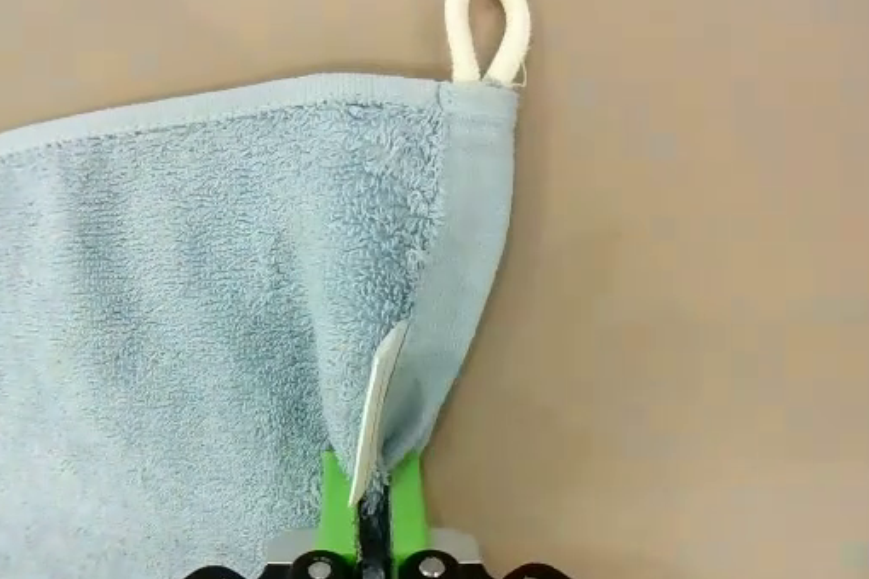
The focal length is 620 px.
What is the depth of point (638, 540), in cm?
15.4
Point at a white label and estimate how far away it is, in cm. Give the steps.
Location: (379, 389)
Opposite edges: (355, 507), (393, 325)
Size in pixels = sqrt((393 - 355)^2 + (507 - 325)^2) = 186 px
True size: about 3.9 cm
Depth = focal length * true size / size in pixels = 620 * 3.9 / 186 = 13.0 cm
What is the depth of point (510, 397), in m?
0.151
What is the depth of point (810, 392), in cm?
13.8
